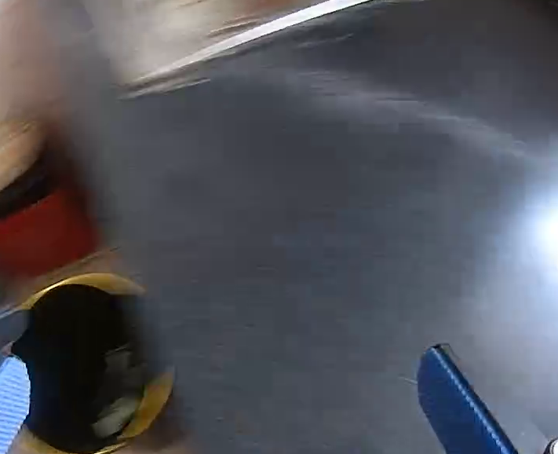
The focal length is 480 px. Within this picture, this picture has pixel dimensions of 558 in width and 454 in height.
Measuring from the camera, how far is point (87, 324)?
2.303 feet

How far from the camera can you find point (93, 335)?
730 millimetres

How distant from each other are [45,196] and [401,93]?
88.9 centimetres

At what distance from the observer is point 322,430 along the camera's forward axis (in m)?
0.255

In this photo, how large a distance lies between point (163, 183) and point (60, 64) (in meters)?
0.216

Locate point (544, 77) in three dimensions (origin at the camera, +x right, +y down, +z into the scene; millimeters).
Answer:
(241, -131, 371)

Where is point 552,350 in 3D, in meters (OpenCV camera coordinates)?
(0.173, 0.076, 0.261)

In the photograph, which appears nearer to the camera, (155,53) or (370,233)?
(370,233)

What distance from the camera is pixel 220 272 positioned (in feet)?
1.017

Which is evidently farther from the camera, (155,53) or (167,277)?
(155,53)

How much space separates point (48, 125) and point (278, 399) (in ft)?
3.596

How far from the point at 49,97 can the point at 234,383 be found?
1.041 m

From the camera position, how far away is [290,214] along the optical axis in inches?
12.86

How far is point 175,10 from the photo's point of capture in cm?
74.8

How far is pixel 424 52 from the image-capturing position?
0.395 metres

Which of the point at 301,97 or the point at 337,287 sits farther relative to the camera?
the point at 301,97

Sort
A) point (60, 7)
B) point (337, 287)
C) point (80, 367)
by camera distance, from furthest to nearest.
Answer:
point (80, 367) → point (60, 7) → point (337, 287)

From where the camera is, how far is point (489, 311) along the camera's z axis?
0.279 m

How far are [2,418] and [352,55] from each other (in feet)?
1.265

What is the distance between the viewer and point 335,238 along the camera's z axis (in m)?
0.315

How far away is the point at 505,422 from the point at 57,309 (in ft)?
2.172

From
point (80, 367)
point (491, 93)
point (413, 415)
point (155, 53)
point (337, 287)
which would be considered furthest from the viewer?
point (80, 367)

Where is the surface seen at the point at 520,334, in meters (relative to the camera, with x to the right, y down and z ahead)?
(0.152, 0.066, 0.269)
